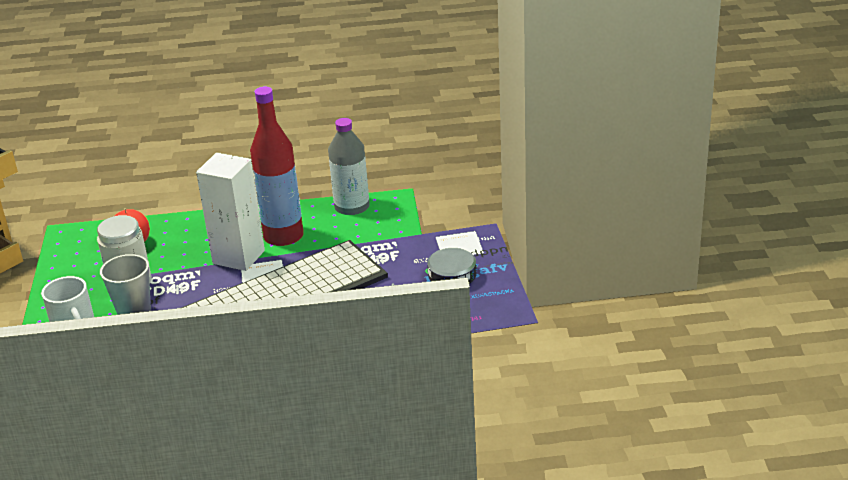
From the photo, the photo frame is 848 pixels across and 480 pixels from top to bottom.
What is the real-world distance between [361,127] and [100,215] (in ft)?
3.076

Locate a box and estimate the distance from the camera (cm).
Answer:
(231,211), 221.1 cm

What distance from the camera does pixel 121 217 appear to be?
221.7cm

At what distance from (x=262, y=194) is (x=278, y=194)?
31mm

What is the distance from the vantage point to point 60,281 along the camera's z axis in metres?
2.119

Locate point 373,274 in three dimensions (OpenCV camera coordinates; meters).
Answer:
(-0.088, 0.060, 2.225)

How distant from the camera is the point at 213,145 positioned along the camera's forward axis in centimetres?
431.9

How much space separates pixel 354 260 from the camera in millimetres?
2259

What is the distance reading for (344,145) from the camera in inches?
92.18

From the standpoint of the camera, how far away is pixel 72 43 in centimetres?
505.9

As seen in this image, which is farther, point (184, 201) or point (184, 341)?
point (184, 201)

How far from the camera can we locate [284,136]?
224.9 cm

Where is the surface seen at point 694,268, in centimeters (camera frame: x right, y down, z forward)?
(73.7, 7.8, 346.4)

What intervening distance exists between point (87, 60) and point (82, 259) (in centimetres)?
276.8

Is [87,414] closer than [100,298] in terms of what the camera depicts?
Yes

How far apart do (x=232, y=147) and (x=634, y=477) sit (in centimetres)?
197.4

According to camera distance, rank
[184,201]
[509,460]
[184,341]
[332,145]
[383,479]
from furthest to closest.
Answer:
[184,201] → [509,460] → [332,145] → [383,479] → [184,341]

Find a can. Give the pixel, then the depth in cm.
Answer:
(451, 265), 219.9 cm

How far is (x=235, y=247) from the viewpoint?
2.256 meters
